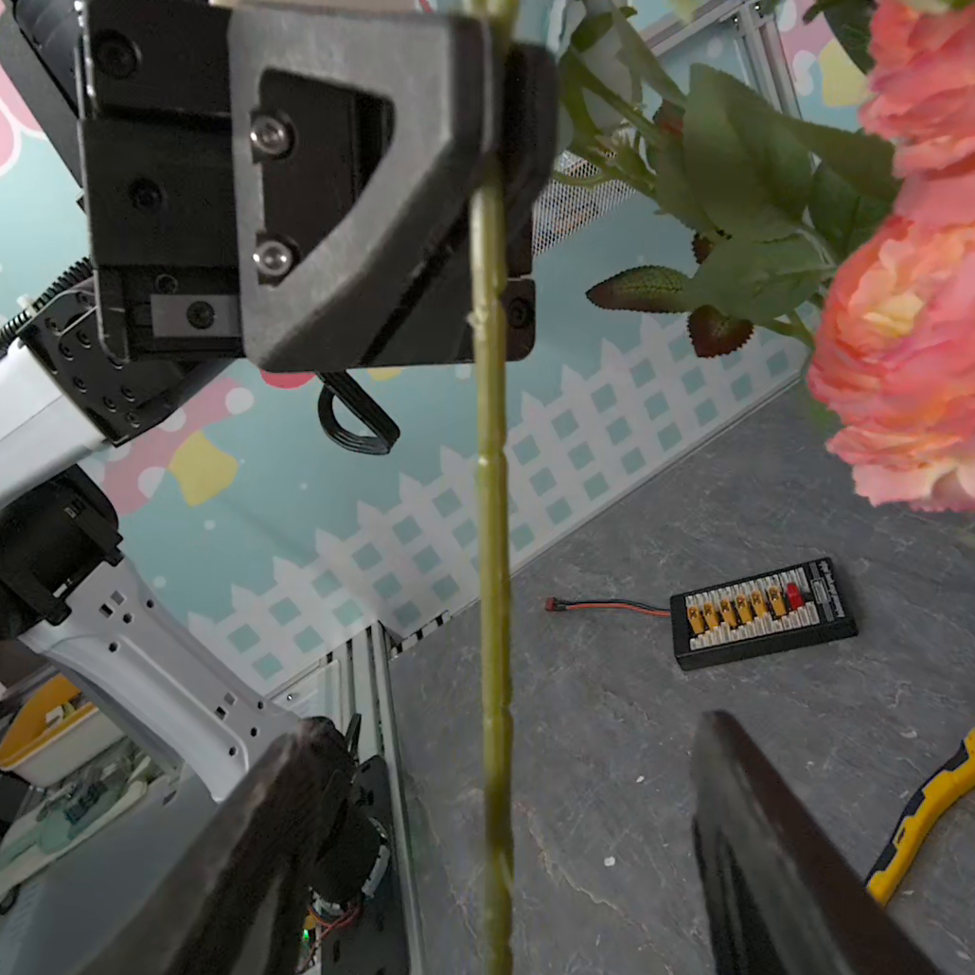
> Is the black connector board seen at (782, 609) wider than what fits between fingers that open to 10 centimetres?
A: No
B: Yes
A
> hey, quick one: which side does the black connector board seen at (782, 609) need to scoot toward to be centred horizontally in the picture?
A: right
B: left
B
